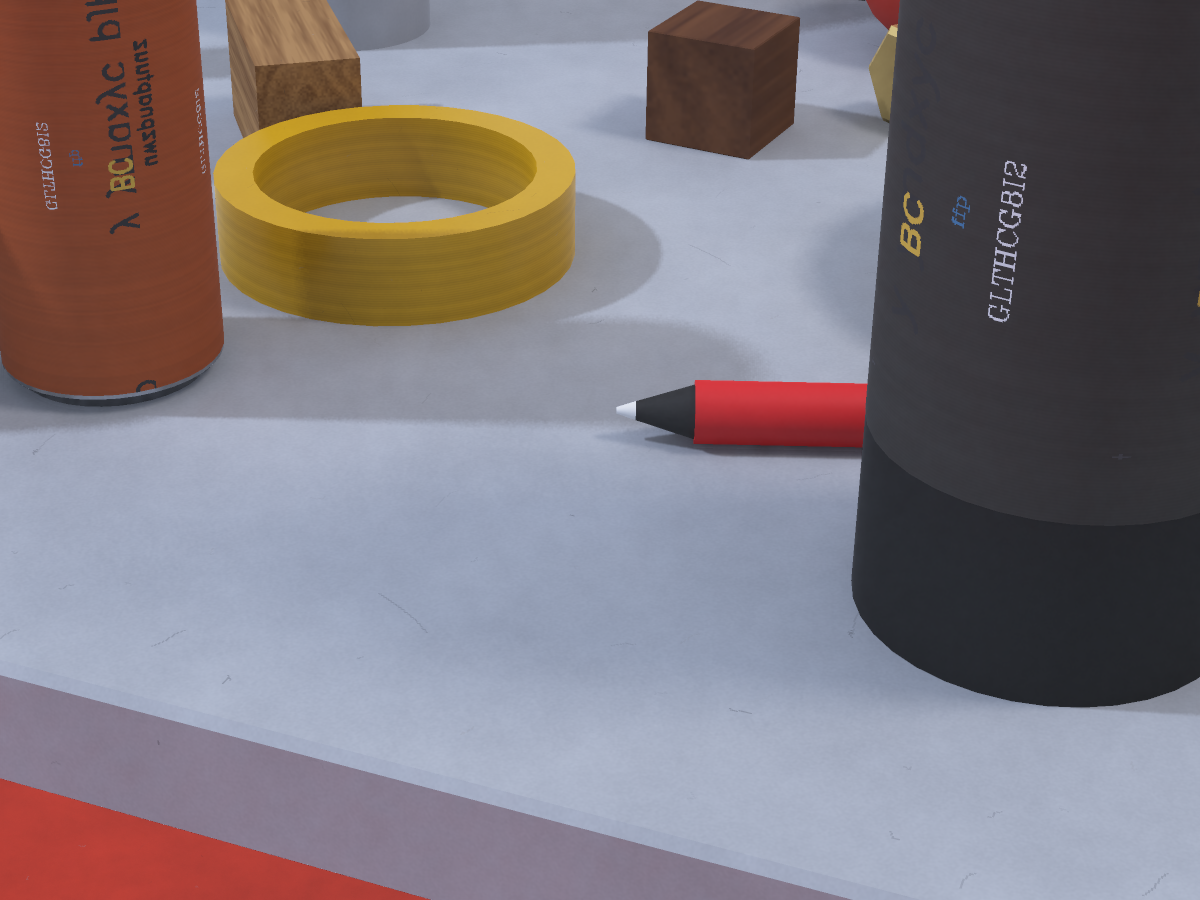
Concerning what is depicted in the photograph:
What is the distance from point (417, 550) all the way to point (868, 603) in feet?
0.312

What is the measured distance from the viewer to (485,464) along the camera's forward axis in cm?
47.2

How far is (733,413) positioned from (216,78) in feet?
0.970

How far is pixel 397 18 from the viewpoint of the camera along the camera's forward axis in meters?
0.723

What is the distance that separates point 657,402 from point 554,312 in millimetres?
74

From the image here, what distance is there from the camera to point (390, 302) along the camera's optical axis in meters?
0.530

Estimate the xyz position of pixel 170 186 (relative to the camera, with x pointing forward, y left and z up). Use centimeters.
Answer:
(47.3, 9.7, 5.9)

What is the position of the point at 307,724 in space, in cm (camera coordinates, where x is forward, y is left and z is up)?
(38.7, 5.4, -5.1)

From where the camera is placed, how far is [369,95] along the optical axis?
68.2 centimetres

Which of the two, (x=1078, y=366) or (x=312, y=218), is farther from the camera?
(x=312, y=218)

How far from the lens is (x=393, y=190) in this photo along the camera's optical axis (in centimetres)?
60.7

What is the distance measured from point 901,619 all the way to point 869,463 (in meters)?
0.031

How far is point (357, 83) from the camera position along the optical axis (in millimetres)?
603

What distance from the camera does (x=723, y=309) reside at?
544mm

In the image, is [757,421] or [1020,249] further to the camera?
[757,421]

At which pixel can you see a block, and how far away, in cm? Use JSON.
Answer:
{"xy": [721, 78], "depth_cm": 62.9}

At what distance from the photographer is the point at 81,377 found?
0.485 m
